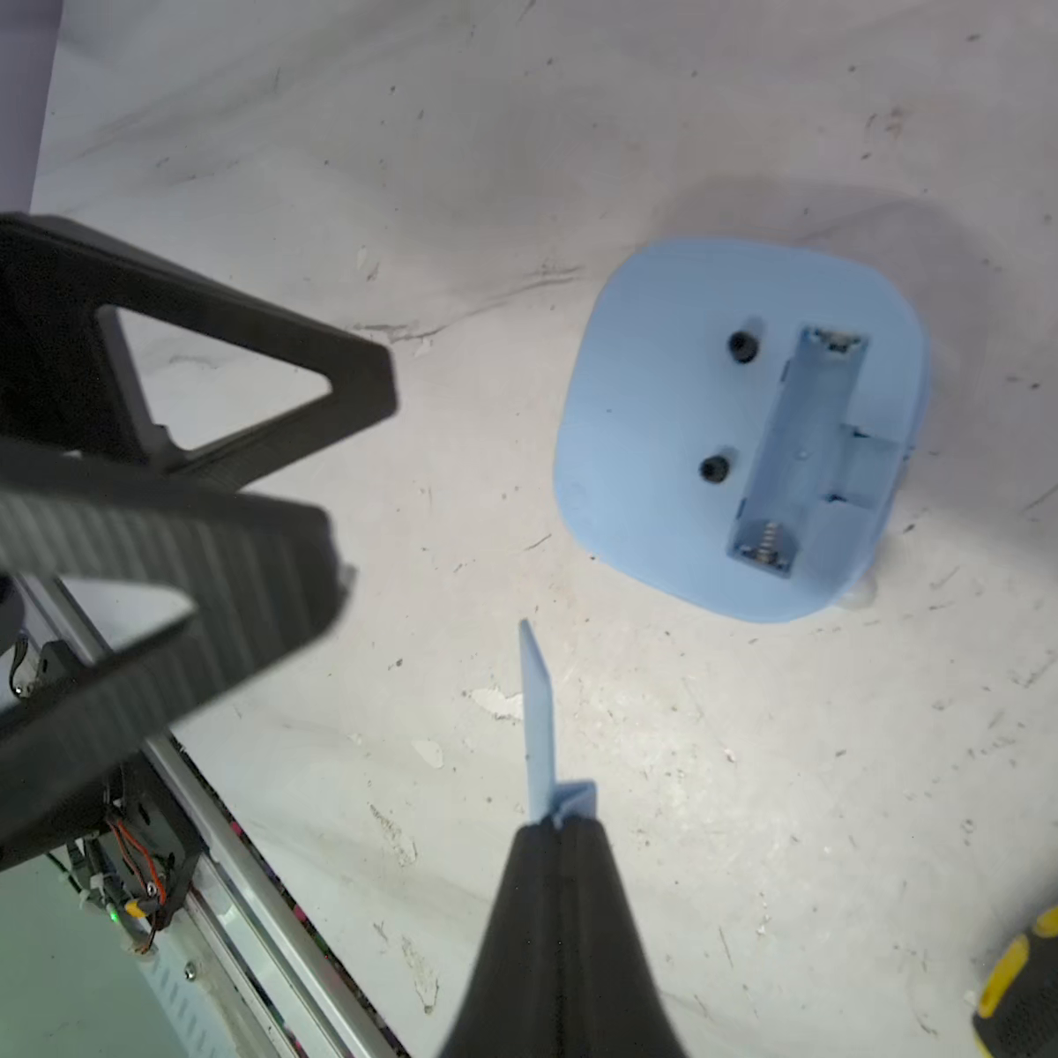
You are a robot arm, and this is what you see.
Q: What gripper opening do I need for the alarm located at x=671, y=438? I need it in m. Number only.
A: 0.090
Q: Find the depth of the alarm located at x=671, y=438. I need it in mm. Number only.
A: 162
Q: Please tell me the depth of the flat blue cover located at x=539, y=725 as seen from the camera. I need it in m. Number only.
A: 0.100
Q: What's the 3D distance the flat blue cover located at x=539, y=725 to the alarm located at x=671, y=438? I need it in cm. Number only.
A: 8.8
